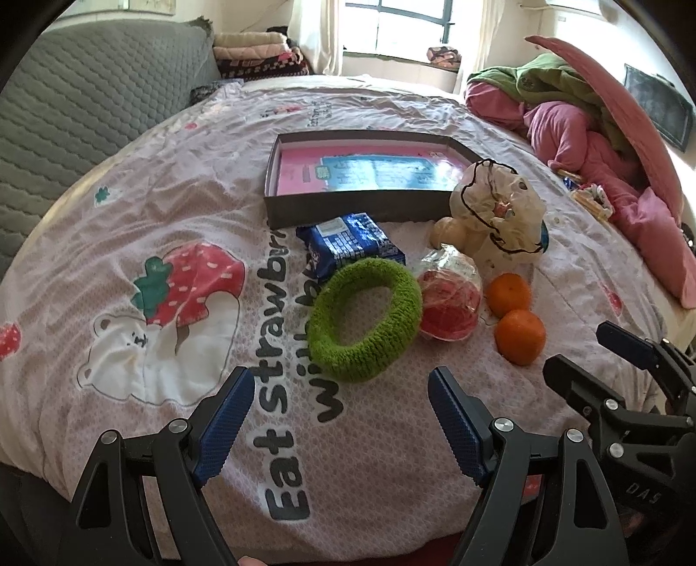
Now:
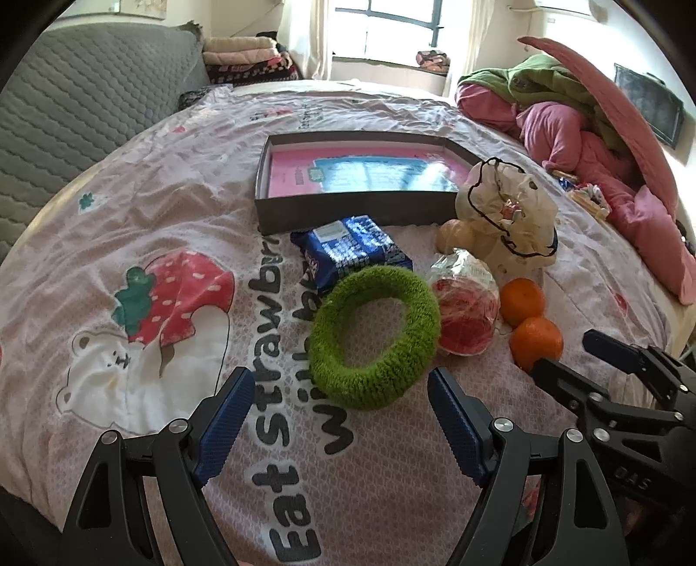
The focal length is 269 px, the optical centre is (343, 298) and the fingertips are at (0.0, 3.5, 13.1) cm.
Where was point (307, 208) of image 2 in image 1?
[312, 205]
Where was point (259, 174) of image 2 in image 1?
[269, 172]
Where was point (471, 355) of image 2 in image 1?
[453, 340]
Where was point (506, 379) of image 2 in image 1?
[487, 364]
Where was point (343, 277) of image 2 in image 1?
[340, 268]
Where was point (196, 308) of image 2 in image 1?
[210, 294]
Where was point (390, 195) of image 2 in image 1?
[389, 193]
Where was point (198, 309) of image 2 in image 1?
[211, 294]
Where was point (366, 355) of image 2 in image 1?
[359, 338]
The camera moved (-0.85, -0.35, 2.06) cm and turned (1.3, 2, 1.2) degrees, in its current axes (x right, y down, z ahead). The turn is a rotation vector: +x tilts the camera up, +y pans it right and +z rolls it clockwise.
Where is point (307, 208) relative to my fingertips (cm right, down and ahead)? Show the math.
Same point in image 1: (312, 205)
Lens distortion: small
Corrected for the turn = (312, 205) rotated by (-1.3, -2, -1.2) degrees = (301, 212)
Parallax in x = 301 - 307 = -6 px, too small to triangulate
Depth by eye ~ 21.1 cm
Right of the camera ~ -3.0 cm
Down from the camera ~ -7.4 cm
From the fingertips = (right, down, depth) - fingertips = (-3.0, -7.4, 21.1) - (0.0, 3.5, 13.1) = (-3.0, -10.9, 8.0) cm
If I closed now, would that point be between the fingertips? no
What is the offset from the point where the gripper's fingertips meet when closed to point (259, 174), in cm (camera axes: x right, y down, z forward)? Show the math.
Same point in image 1: (269, 172)
Lens distortion: too large to triangulate
Depth by eye ~ 24.4 cm
Right of the camera ~ -8.6 cm
Down from the camera ~ -12.6 cm
From the fingertips = (right, down, depth) - fingertips = (-8.6, -12.6, 24.4) - (0.0, 3.5, 13.1) = (-8.6, -16.1, 11.3) cm
If I closed now, would that point be between the fingertips? no
